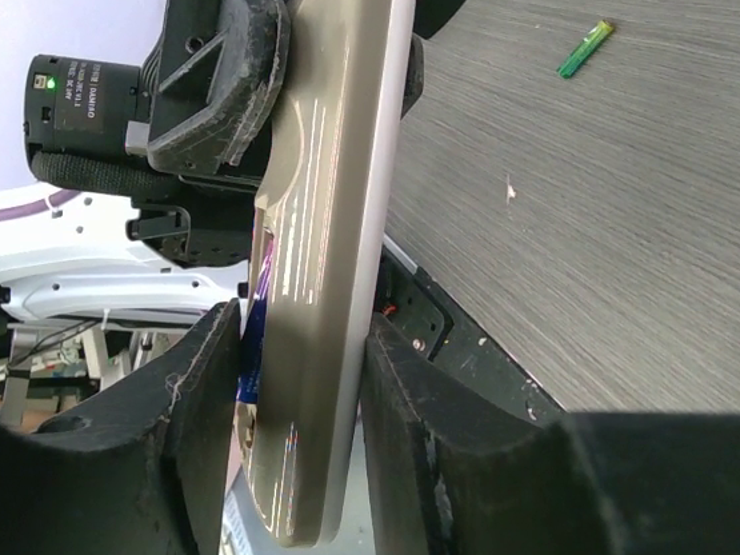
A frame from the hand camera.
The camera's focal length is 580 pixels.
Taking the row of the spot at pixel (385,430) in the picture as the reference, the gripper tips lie above it.
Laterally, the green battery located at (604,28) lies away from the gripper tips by 19.3 cm to the right.
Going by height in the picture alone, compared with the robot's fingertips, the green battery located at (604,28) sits higher.
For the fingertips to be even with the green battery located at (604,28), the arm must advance 26.9 cm.
